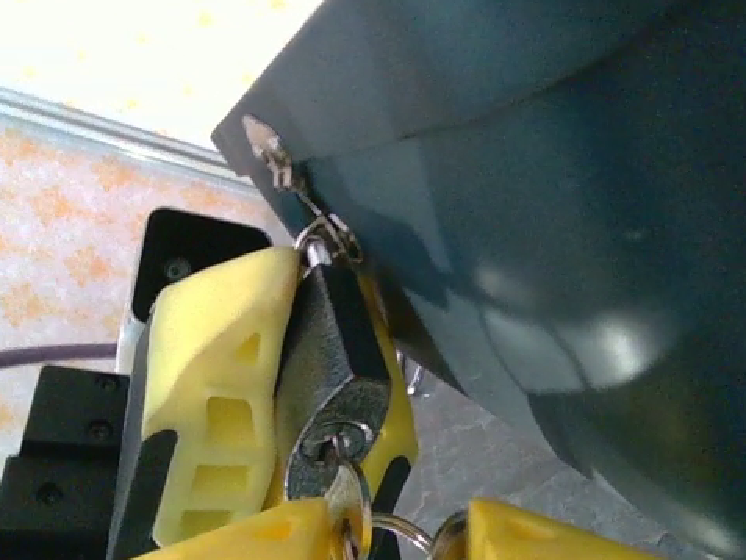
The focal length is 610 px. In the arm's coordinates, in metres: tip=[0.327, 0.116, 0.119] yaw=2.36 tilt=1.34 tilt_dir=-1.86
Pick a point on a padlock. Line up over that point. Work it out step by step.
Padlock: at (327, 374)
Where the gripper would land: (443, 533)
Gap right in the image ~ 0.006 m (measured parallel to the ground, though from here the point appears left of the landing spot)
Gap up in the image ~ 0.021 m
Image right, in the arm's axes = (cos(yaw), sin(yaw)) = (cos(2.36), sin(2.36)) = (-0.710, 0.704)
Image up, in the arm's axes = (-sin(yaw), cos(yaw)) = (-0.704, -0.710)
Move = gap right * image right + gap up * image up = 0.006 * (-0.710, 0.704) + 0.021 * (-0.704, -0.710) = (-0.019, -0.011) m
Goal = tip + move = (0.327, 0.116) + (-0.019, -0.011) = (0.308, 0.105) m
Length of the move = sqrt((-0.019)**2 + (-0.011)**2) = 0.022 m
Lined up to begin with (within 0.02 m)? 0.022 >= 0.02, so no
